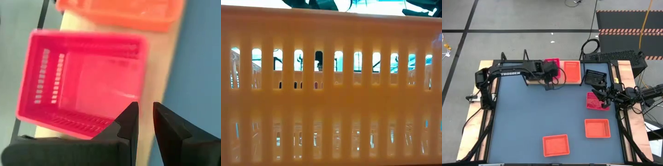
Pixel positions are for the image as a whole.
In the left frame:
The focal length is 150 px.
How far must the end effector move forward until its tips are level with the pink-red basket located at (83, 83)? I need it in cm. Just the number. 11.9
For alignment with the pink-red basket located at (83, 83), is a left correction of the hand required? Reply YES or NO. YES
